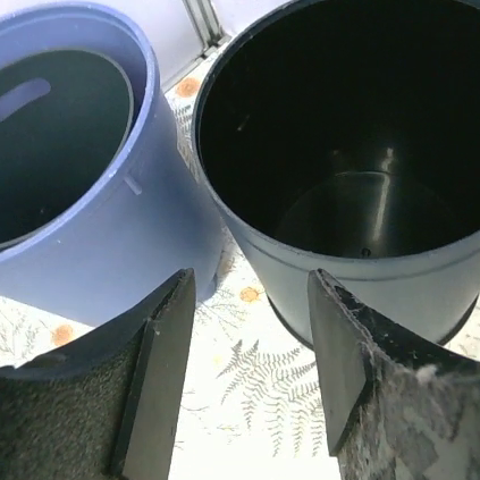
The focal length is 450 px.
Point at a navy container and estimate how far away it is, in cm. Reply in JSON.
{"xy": [82, 208], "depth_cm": 26.2}
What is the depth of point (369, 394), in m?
0.071
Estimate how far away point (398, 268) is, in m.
0.219
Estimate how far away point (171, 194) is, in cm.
35.4
